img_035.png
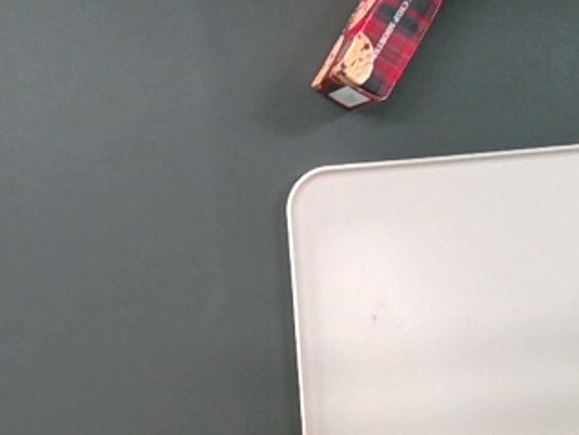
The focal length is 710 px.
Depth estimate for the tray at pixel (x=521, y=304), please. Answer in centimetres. 61.4
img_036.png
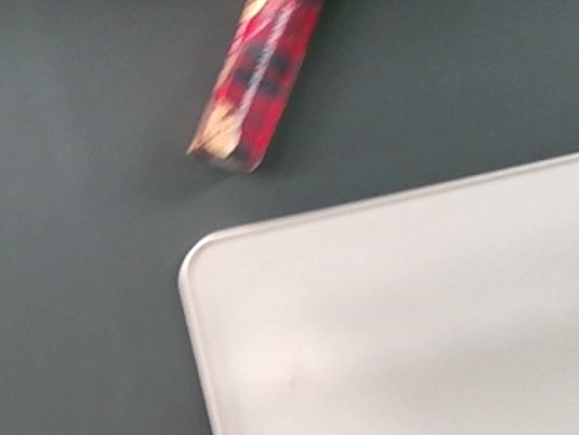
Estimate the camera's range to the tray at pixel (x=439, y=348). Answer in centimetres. 56.9
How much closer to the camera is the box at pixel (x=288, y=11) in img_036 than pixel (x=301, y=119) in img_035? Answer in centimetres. 13.4
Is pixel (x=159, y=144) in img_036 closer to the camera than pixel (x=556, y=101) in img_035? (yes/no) yes
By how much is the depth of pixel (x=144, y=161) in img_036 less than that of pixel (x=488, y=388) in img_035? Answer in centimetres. 8.3
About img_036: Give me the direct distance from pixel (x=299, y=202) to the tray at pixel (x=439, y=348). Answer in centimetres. 16.0
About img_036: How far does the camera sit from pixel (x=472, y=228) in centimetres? 56.9
